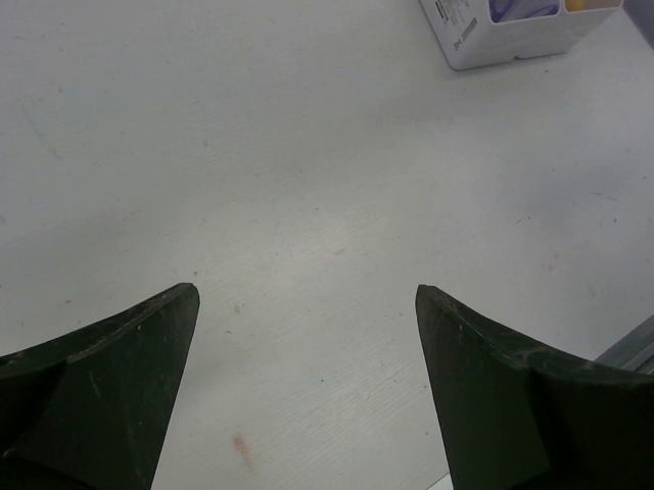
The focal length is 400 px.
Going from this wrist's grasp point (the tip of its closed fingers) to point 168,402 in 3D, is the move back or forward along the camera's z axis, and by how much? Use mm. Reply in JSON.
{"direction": "back", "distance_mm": 26}

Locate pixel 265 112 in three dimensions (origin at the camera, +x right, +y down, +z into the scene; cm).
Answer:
(-5.1, -12.9, 38.0)

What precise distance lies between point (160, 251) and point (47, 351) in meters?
0.254

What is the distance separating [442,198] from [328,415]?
9.18 inches

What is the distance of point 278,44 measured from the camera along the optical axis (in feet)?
1.322

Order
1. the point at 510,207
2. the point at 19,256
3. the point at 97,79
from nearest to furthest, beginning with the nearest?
the point at 19,256 < the point at 97,79 < the point at 510,207

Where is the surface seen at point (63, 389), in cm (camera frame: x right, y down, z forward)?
(-4.8, 2.6, 7.4)

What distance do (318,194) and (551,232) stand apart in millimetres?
255

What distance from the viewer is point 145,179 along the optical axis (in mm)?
338

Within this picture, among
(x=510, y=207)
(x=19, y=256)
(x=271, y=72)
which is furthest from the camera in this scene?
(x=510, y=207)

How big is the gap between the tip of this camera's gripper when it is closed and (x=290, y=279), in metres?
0.197

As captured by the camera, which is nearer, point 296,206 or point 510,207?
point 296,206

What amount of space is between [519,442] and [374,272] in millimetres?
293

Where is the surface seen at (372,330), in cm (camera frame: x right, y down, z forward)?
(4.6, 7.1, 35.1)

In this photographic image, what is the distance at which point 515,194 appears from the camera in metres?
0.426

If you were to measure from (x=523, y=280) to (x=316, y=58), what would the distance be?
308 millimetres

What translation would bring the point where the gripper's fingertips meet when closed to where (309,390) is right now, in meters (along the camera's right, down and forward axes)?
(-0.003, 0.098, 0.177)

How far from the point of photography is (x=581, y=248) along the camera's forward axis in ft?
1.405

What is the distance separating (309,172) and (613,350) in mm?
357

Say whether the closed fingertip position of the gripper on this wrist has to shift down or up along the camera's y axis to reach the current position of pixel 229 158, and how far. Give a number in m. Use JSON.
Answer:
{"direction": "up", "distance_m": 0.098}

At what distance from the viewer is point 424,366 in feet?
1.160

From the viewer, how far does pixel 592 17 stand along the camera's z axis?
0.434 m

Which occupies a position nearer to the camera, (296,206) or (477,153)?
(296,206)

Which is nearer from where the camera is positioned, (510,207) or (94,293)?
(94,293)

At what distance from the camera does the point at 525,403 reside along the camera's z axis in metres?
0.071

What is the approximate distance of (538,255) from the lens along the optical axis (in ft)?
1.353

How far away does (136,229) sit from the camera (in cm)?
32.6
